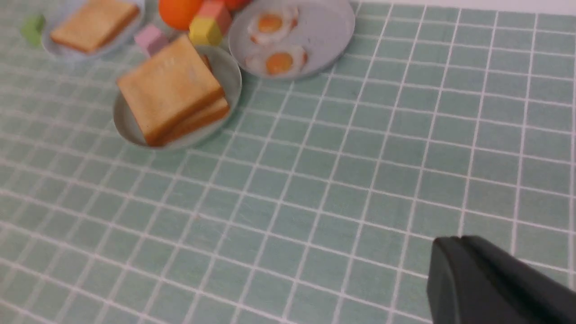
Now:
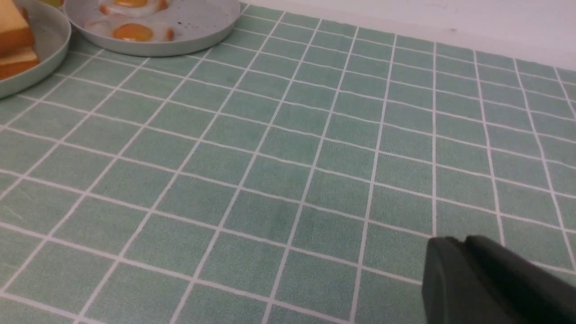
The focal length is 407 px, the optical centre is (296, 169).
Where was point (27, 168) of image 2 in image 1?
[243, 186]
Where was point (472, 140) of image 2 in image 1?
[559, 127]
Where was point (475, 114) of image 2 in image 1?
[565, 98]
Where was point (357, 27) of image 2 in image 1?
[459, 9]
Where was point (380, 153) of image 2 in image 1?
[475, 150]
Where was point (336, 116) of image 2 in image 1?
[439, 117]
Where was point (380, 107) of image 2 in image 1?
[478, 102]
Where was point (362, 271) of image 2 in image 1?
hidden
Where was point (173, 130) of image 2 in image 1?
[321, 147]
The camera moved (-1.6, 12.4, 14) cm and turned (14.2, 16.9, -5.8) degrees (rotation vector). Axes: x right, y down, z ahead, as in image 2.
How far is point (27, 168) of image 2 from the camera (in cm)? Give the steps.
Match in image 1: (243, 186)
Lens distortion: small
With the camera's turn undone = (243, 186) rotated by (-14.2, -16.9, 5.8) degrees = (99, 284)
Disparity in y = 284 - 168 = 116 px
Pixels from centre = 284 - 169 = 115 px
Depth = (focal length × move down - pixels from centre × move ahead) / disparity = (407 × 12.4 - 115 × 14) / 116 = (5046.8 - 1610) / 116 = 3436.8 / 116 = 29.6 cm
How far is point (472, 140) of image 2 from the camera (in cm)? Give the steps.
Match in image 1: (559, 127)
Lens distortion: small
With the camera's turn undone = (559, 127) rotated by (-14.2, -16.9, 5.8) degrees = (412, 246)
Disparity in y = 246 - 140 = 106 px
Pixels from centre = 246 - 169 = 77 px
Depth = (focal length × move down - pixels from centre × move ahead) / disparity = (407 × 12.4 - 77 × 14) / 106 = (5046.8 - 1078) / 106 = 3968.8 / 106 = 37.4 cm
